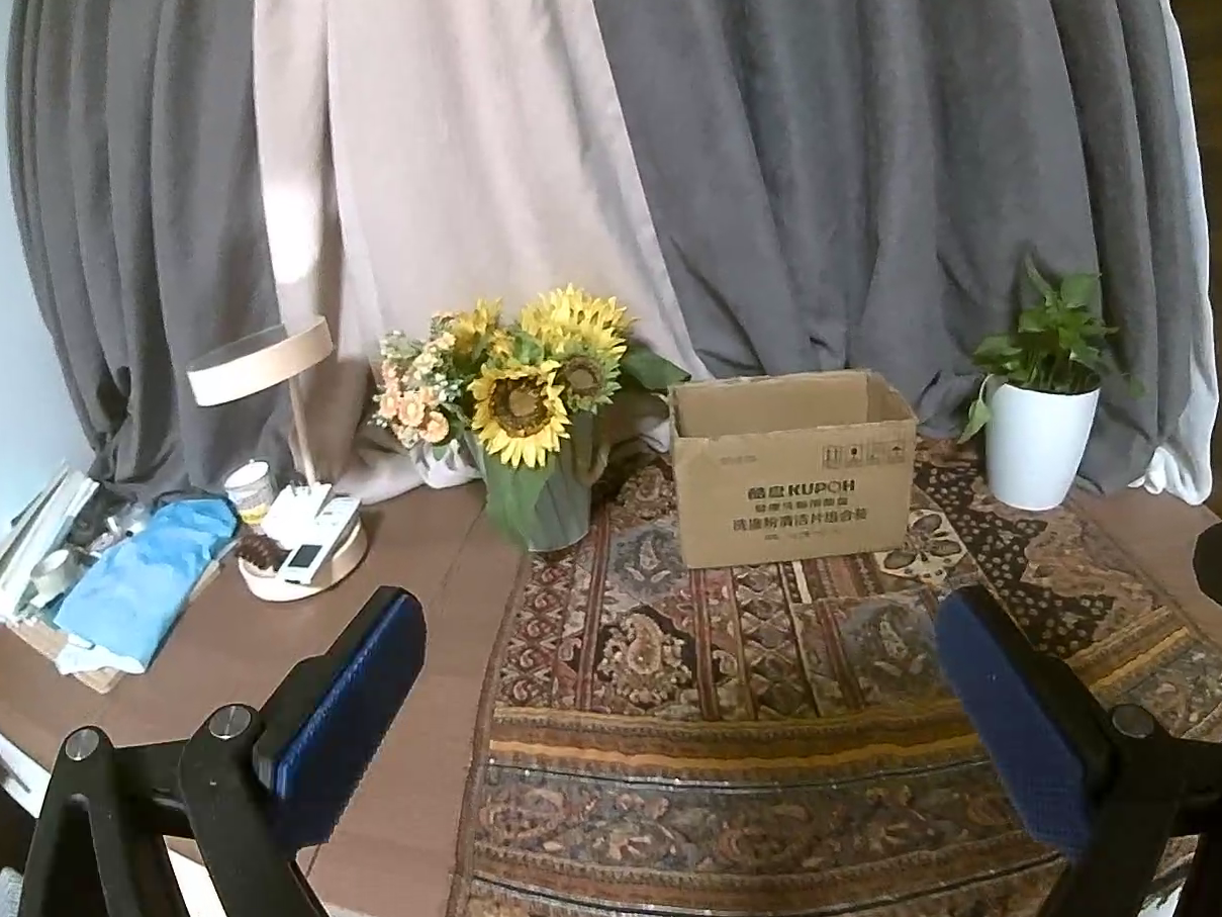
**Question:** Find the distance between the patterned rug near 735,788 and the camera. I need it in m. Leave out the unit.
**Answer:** 0.376

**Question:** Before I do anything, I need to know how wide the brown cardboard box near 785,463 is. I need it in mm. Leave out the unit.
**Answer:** 226

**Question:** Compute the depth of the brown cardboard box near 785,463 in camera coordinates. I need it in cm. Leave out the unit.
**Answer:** 56.1

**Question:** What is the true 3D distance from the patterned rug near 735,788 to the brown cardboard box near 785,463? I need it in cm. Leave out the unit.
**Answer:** 29.0

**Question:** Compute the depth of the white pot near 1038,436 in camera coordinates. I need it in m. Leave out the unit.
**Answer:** 0.595

